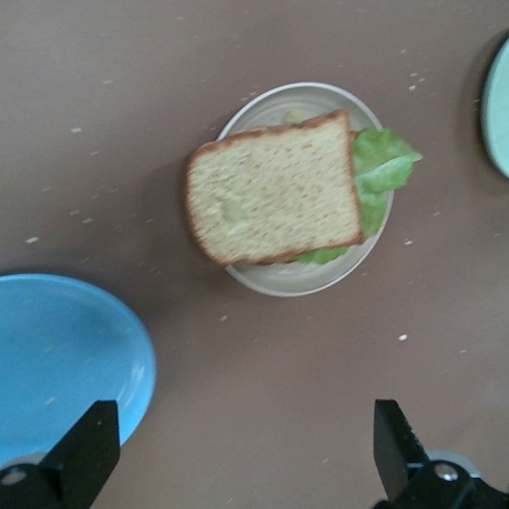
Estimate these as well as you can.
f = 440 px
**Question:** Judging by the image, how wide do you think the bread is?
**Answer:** Approximately 145 millimeters.

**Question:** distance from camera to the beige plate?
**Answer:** Approximately 396 millimeters.

